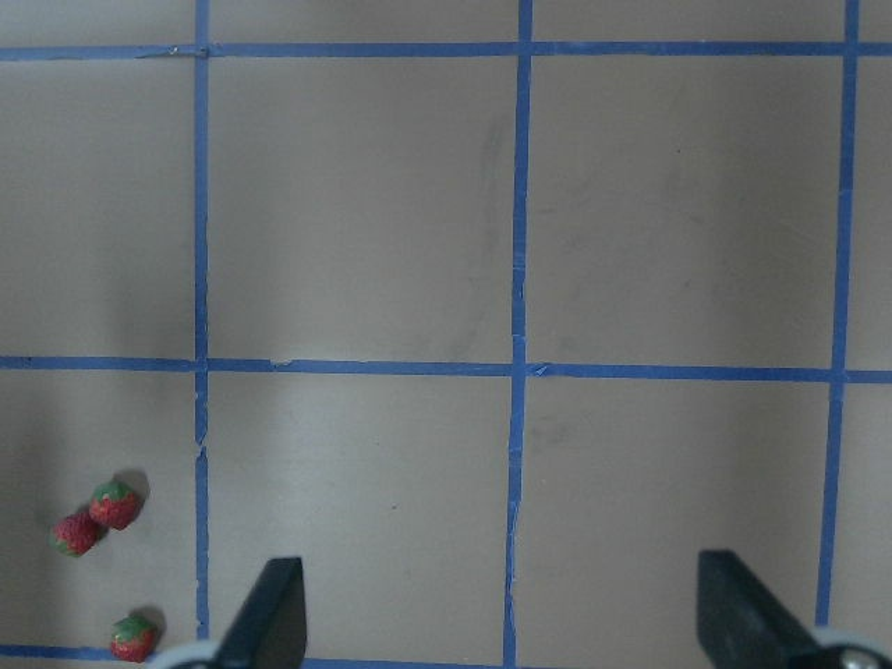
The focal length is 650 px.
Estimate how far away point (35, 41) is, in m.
0.486
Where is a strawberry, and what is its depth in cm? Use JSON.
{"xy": [116, 505], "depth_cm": 48.0}
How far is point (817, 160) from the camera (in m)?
0.469
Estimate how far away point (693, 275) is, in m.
0.478
